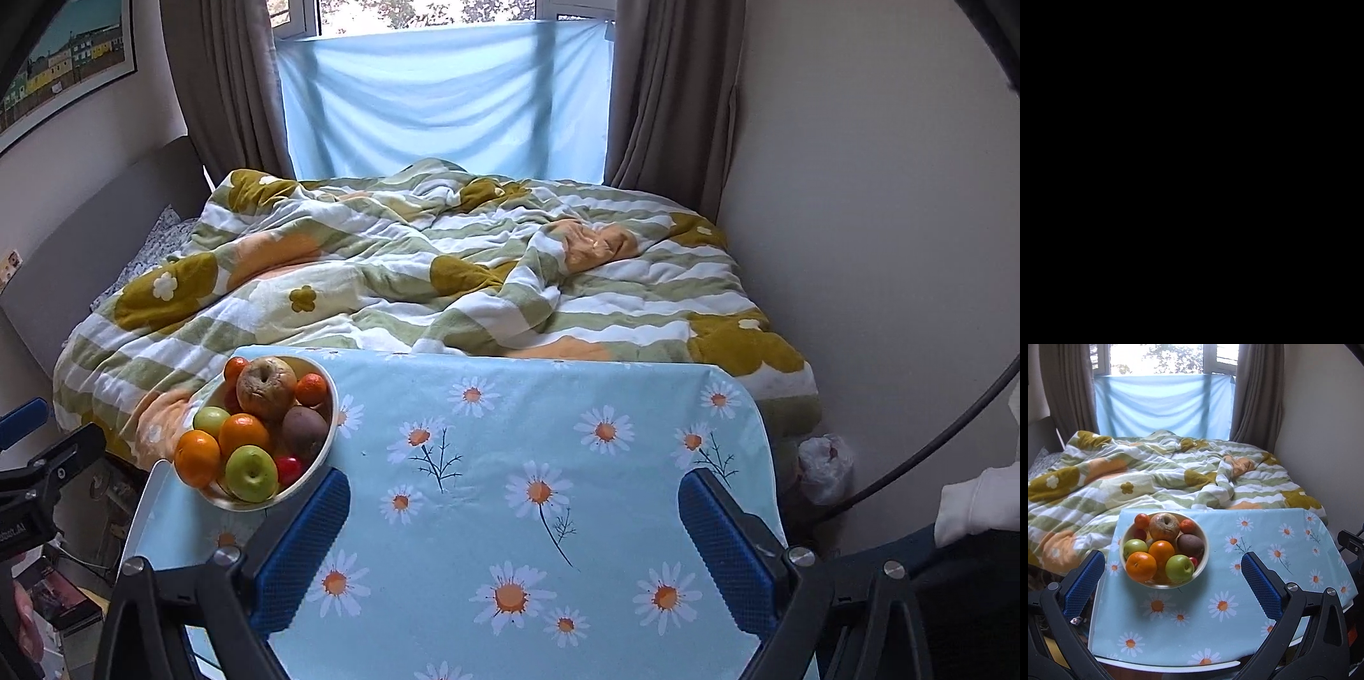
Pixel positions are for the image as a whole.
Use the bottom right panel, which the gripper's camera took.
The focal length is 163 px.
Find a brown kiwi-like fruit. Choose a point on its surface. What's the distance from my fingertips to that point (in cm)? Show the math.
Where the fingertips would meet: pixel (1173, 547), depth ≈ 13.1 cm
Brown kiwi-like fruit: pixel (1191, 543), depth ≈ 34.4 cm
Ahead = object depth - fingertip depth = 34.4 - 13.1 = 21.3 cm
Right of the fingertips ≈ 3.7 cm
Down from the fingertips ≈ 4.8 cm
Distance = √(ahead² + right² + down²) = √(21.3² + 3.7² + 4.8²) = 22.1 cm
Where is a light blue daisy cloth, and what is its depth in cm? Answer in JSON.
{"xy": [1243, 625], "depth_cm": 24.0}
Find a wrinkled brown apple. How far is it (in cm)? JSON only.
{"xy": [1164, 526], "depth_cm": 34.7}
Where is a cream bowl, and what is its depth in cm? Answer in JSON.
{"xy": [1205, 555], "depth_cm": 33.3}
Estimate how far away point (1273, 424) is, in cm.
114.6
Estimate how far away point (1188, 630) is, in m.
0.243
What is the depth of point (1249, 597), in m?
0.285
